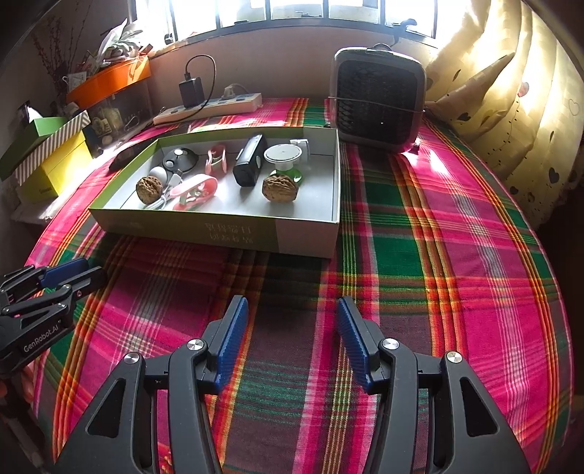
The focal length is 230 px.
Q1. hey which is further back, the spot at pixel (301, 133) or the spot at pixel (472, 310)
Use a full sentence.
A1. Depth comparison of the spot at pixel (301, 133) and the spot at pixel (472, 310): the farther is the spot at pixel (301, 133).

Q2. Identify whichever of the spot at pixel (207, 90) and the spot at pixel (229, 315) lies farther from the camera. Use a full sentence.
A2. Between the spot at pixel (229, 315) and the spot at pixel (207, 90), the one that lies farther from the camera is the spot at pixel (207, 90).

Q3. Between the spot at pixel (262, 73) and the box near (233, 233), which is further from where the shot was taken? Use a full sentence.
A3. Comparing the spot at pixel (262, 73) and the box near (233, 233), the more distant object is the spot at pixel (262, 73).

Q4. distance camera the spot at pixel (427, 305)
Use a full sentence.
A4. The distance from the camera to the spot at pixel (427, 305) is 12.7 centimeters.

Q5. What is the distance between the camera and the spot at pixel (341, 315)? Use a full sentence.
A5. The distance from the camera to the spot at pixel (341, 315) is 10.6 centimeters.

Q6. I'd like to know the distance between the box near (233, 233) and the spot at pixel (207, 90). Use a full sentence.
A6. The segment joining the box near (233, 233) and the spot at pixel (207, 90) has a length of 57.0 centimeters.

